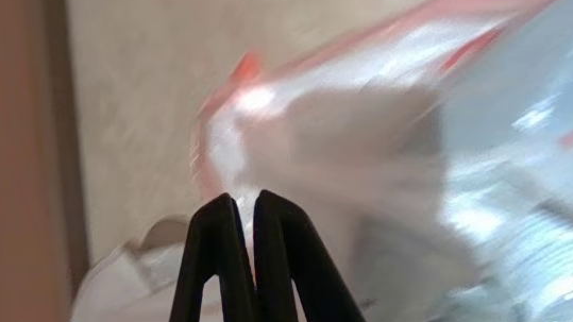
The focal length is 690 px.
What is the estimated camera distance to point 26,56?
0.55 meters

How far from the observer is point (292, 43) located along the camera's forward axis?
552mm

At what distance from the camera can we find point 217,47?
564 millimetres

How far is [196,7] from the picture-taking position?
568 mm

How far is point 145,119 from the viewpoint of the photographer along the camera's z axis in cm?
57.6

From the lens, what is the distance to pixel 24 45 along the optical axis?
548mm

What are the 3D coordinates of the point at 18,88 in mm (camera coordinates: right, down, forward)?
(-213, -58, 537)

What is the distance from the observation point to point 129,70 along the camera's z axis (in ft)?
1.91

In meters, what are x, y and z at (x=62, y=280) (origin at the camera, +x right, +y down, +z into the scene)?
(-0.190, 0.099, 0.561)

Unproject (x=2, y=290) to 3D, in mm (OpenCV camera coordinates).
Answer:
(-211, 95, 486)

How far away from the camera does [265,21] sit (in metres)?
0.56

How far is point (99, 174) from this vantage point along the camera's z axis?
58.6 centimetres

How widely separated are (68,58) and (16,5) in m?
0.07
